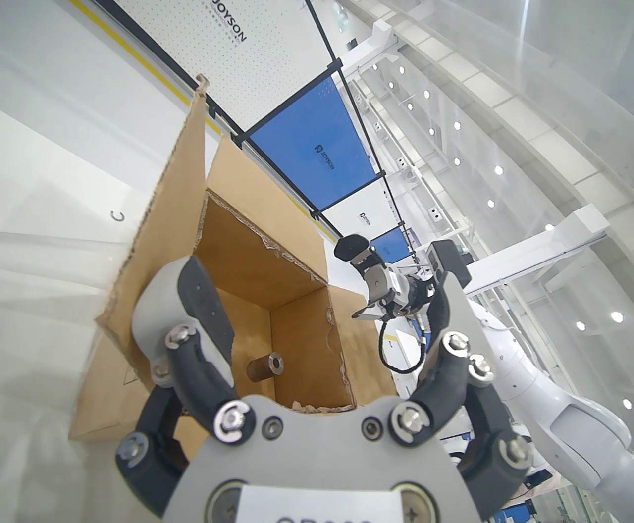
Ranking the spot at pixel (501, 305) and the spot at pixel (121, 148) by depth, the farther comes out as the spot at pixel (501, 305).
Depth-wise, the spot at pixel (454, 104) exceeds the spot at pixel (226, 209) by 5.37m.
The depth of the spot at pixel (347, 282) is 3.61m.
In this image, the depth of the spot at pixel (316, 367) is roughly 0.42m.
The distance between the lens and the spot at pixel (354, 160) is 2.76m.
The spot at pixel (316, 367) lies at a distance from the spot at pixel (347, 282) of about 3.21m.
